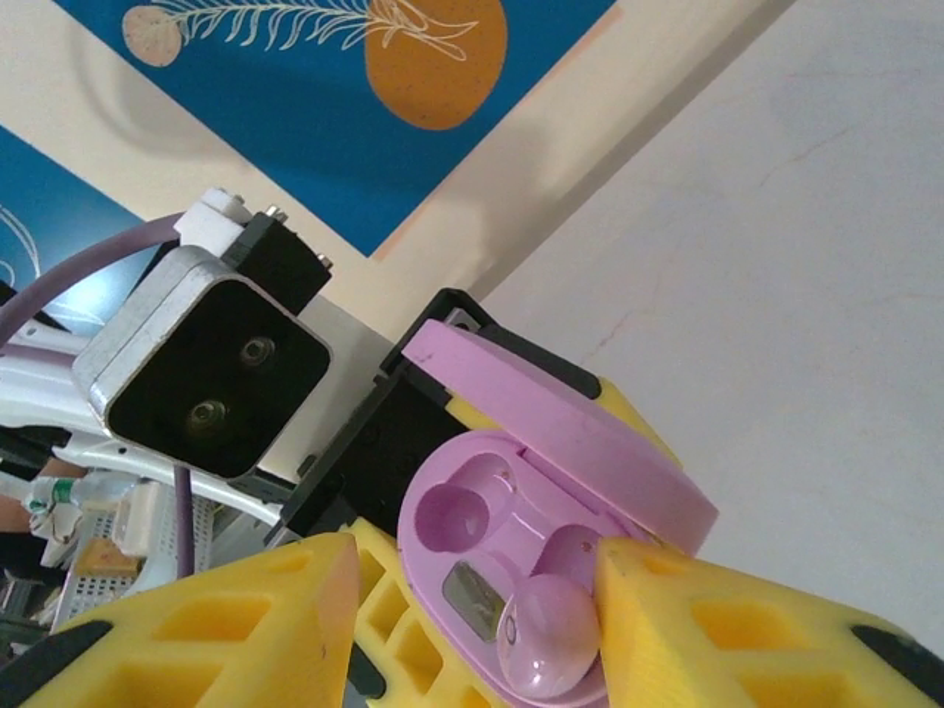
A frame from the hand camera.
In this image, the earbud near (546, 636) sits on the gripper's right.
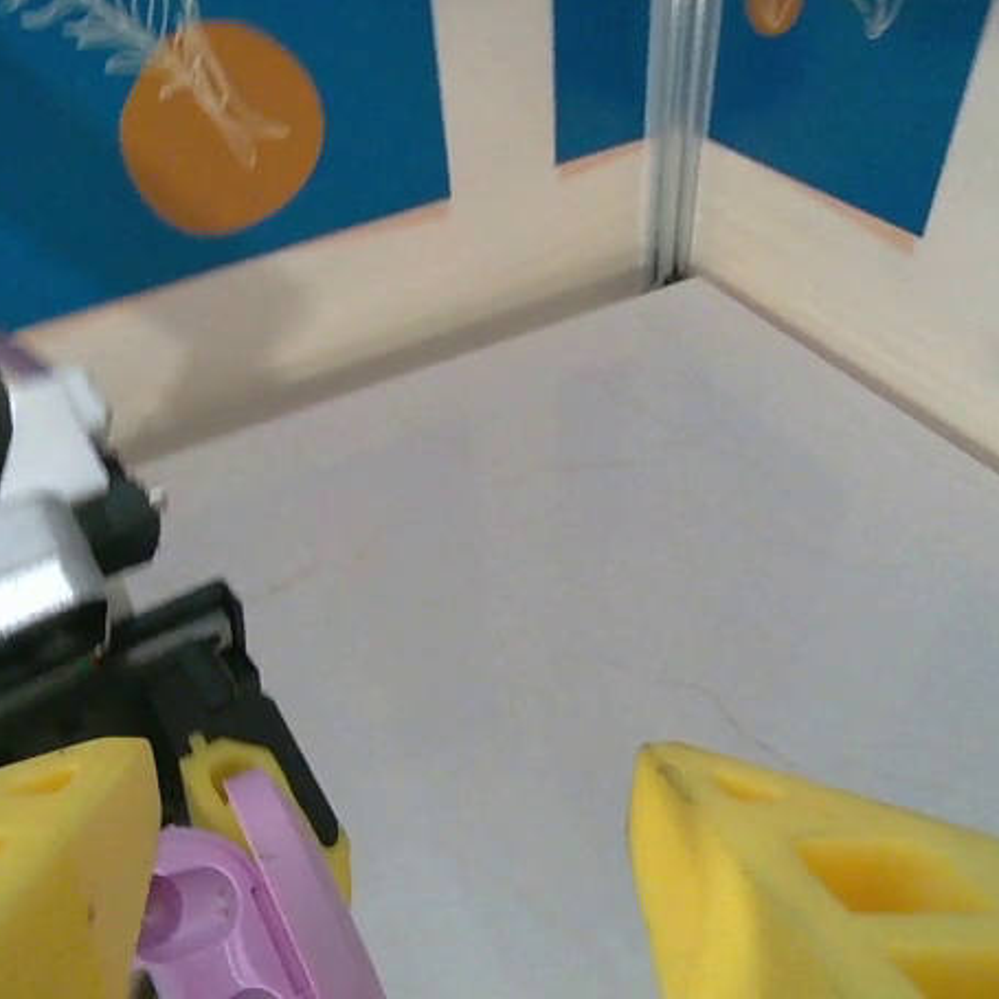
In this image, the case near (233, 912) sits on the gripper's left.
